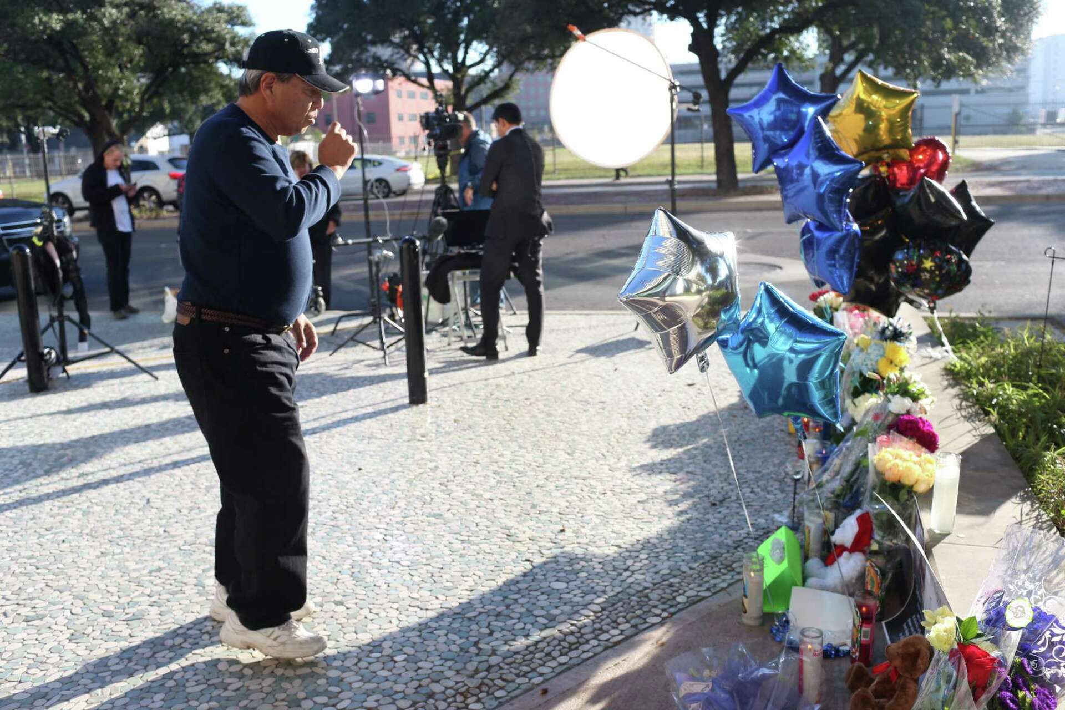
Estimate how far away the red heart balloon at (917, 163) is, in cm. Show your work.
Edge pixels: (888, 186), (948, 150)
Actual size ≈ 36.7 cm
Apparent size = √((948 − 888)² + (186 − 150)²) = 70 px
Focal length ≈ 1020 px
Depth = focal length × actual size / apparent size = 1020 × 36.7 / 70 = 534.8 cm
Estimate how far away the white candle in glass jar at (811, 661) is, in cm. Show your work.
Edge pixels: (810, 627), (811, 705)
Actual size ≈ 23.3 cm
Apparent size = √((811 − 810)² + (705 − 627)²) = 78 px
Depth = focal length × actual size / apparent size = 1020 × 23.3 / 78 = 304.7 cm
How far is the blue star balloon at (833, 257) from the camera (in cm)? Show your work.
Edge pixels: (846, 225), (846, 295)
Actual size ≈ 31.6 cm
Apparent size = 295 − 225 = 70 px
Depth = focal length × actual size / apparent size = 1020 × 31.6 / 70 = 460.5 cm
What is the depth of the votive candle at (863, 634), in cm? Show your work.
Edge pixels: (866, 592), (863, 665)
Actual size ≈ 23.3 cm
Apparent size = √((866 − 863)² + (665 − 592)²) = 73 px
Depth = focal length × actual size / apparent size = 1020 × 23.3 / 73 = 325.6 cm
